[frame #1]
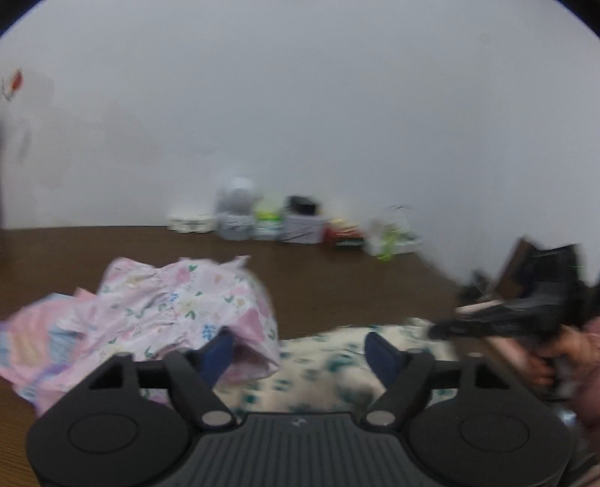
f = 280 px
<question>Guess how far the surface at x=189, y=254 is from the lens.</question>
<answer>17.2 in</answer>
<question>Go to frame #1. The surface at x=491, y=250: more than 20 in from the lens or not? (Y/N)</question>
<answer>Y</answer>
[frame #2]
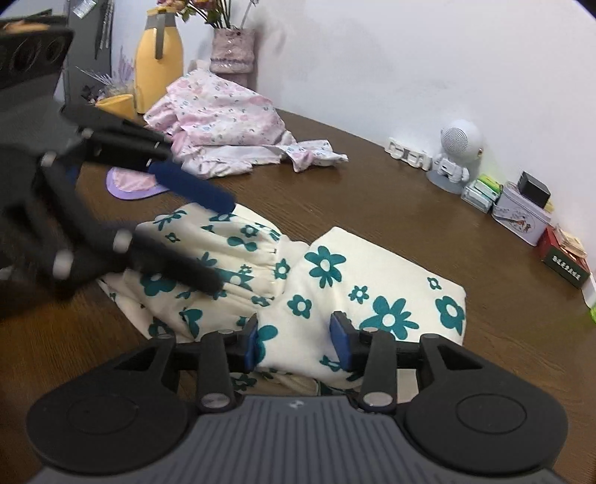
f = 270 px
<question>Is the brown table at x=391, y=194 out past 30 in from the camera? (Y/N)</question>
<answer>N</answer>
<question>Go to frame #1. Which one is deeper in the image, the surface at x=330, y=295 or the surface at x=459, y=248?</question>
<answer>The surface at x=459, y=248</answer>
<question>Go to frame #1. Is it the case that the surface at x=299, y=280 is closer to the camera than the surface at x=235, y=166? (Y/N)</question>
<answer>Y</answer>
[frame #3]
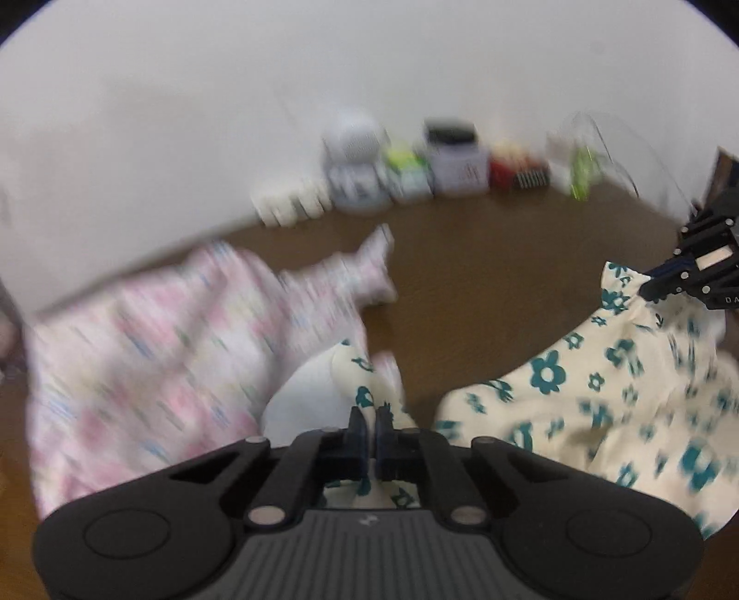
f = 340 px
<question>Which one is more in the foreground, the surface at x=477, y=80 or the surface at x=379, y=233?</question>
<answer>The surface at x=379, y=233</answer>
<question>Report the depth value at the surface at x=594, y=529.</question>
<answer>1.8 in</answer>
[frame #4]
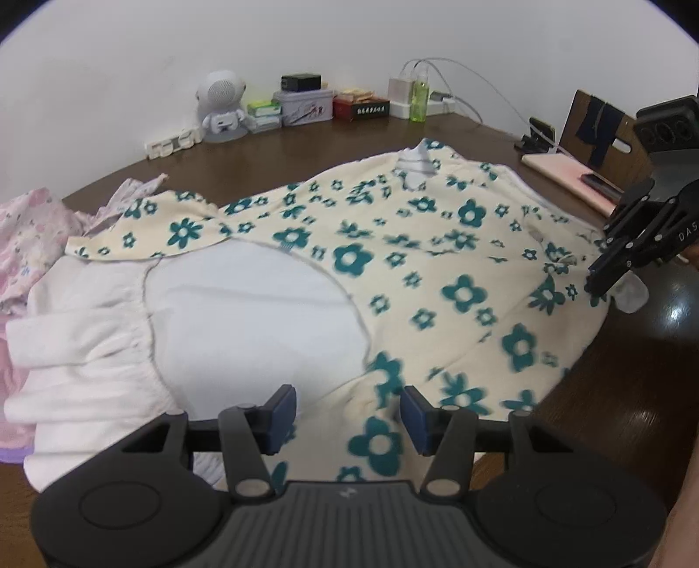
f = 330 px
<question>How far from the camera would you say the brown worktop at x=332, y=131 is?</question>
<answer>19.1 in</answer>
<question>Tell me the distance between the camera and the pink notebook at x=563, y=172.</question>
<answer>16.5 in</answer>
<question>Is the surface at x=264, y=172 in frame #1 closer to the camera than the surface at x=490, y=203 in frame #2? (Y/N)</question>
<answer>N</answer>
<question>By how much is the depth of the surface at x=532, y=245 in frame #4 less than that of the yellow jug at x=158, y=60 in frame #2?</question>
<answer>10.2 in</answer>
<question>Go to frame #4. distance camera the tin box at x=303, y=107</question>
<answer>19.8 in</answer>
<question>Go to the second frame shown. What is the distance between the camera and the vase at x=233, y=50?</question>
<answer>24.8 in</answer>
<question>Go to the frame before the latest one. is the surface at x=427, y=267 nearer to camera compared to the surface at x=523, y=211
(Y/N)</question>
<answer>Y</answer>
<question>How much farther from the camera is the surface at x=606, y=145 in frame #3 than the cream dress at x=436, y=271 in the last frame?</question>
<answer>13.6 in</answer>
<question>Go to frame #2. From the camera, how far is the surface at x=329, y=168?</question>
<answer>16.6 in</answer>
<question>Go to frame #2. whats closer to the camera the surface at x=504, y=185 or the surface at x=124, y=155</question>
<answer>The surface at x=124, y=155</answer>
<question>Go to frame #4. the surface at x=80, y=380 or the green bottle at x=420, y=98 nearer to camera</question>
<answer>The surface at x=80, y=380</answer>
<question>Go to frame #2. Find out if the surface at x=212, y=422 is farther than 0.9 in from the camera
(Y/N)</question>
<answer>Y</answer>
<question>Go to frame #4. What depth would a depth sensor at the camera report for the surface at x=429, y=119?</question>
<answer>22.8 in</answer>
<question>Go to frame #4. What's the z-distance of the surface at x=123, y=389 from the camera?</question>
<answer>5.8 in</answer>
